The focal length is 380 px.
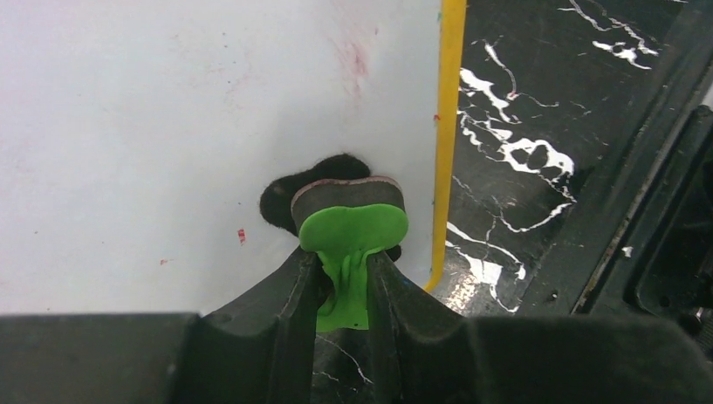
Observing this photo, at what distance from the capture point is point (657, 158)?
0.229 metres

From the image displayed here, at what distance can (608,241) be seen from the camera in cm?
22.0

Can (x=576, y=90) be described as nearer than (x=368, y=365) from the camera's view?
No

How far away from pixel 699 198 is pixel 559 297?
9.9 cm

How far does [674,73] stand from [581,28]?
62mm

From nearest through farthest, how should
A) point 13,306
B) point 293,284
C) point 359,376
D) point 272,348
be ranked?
point 272,348, point 293,284, point 13,306, point 359,376

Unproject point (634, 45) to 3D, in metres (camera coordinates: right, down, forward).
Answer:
(0.178, -0.100, 0.244)

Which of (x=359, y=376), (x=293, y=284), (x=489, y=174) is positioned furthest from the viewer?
(x=489, y=174)

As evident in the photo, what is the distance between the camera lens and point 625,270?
21.6 centimetres

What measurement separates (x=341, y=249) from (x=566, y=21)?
0.765 ft

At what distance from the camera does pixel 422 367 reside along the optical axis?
0.048 m

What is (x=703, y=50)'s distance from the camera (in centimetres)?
24.3

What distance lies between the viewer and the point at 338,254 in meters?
0.125

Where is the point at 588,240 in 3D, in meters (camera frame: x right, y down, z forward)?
(0.134, 0.022, 0.220)

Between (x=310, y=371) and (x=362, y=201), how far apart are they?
0.188 feet

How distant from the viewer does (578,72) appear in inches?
9.52

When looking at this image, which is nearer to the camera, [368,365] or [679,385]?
[679,385]

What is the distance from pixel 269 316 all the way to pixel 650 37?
0.971 ft

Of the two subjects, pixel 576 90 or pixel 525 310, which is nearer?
pixel 525 310

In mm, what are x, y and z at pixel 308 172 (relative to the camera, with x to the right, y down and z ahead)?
(-16, -10, 127)

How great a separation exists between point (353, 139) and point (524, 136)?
15.6 centimetres

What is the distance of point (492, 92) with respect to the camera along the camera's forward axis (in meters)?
0.241

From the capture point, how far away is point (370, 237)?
0.124 meters
